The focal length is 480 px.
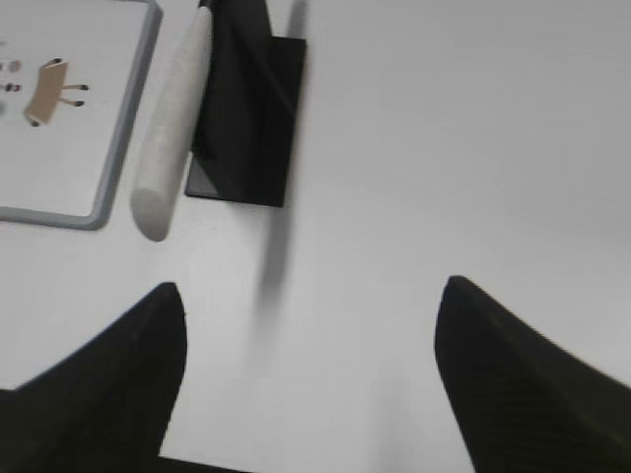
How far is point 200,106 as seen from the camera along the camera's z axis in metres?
0.267

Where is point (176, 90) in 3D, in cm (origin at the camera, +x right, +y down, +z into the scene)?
(-7.0, -6.4, 24.3)

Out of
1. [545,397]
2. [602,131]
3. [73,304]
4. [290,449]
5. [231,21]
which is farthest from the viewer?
[602,131]

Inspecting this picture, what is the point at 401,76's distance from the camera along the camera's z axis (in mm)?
406

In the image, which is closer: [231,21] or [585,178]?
[231,21]

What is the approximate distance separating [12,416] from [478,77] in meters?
0.405

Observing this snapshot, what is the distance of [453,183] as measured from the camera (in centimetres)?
37.4

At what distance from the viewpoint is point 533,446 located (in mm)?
78

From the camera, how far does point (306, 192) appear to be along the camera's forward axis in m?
0.376

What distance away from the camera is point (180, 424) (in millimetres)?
325

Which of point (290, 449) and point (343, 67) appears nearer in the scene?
point (290, 449)

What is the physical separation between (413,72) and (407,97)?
0.024 m

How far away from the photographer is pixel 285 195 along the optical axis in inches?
14.78

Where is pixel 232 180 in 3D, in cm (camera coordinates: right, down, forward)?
(-5.9, -2.6, 33.6)

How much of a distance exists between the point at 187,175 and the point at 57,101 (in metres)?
0.130

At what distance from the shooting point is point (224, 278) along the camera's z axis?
356 millimetres

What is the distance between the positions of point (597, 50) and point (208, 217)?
1.149ft

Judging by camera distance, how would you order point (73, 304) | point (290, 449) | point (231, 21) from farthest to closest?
point (73, 304) → point (290, 449) → point (231, 21)

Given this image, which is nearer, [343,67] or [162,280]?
[162,280]

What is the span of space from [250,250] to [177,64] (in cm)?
15.4

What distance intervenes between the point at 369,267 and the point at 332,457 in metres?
0.129

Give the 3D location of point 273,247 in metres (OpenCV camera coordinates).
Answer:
(-0.033, 0.022, 0.362)

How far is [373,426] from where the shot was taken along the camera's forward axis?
1.055 feet
